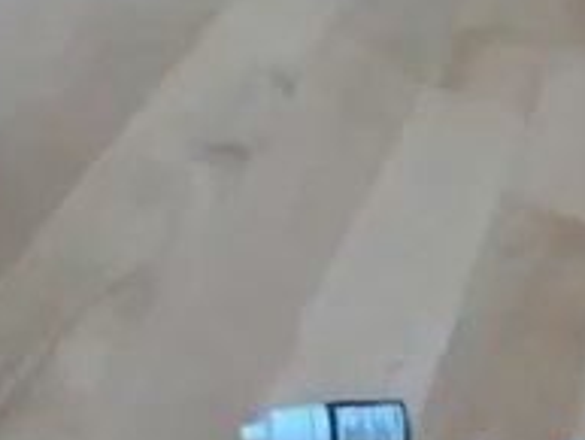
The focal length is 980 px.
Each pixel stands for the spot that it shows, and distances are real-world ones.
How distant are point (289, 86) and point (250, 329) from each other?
5.09 inches

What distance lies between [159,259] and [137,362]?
0.144 ft

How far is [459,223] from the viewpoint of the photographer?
370mm

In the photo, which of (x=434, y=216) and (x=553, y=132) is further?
(x=553, y=132)

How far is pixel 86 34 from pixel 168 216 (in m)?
0.108

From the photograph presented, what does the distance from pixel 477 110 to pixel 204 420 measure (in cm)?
19.5

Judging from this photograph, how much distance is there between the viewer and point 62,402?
28.9cm

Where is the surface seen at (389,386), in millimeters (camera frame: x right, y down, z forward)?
(31, 53, 310)

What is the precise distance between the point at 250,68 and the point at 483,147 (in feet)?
0.332

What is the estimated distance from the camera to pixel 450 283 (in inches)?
13.62

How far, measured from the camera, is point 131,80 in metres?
0.399

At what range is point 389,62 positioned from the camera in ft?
1.423

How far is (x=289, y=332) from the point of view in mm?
320

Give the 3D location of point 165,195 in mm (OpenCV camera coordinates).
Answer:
(-45, -8, 356)

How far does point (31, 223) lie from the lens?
0.337m

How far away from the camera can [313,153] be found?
1.260 ft

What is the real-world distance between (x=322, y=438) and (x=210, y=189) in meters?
0.119

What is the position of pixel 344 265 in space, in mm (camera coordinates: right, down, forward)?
(18, 16, 345)

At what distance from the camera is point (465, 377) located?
31.7 cm

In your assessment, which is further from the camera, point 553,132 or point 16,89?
point 553,132
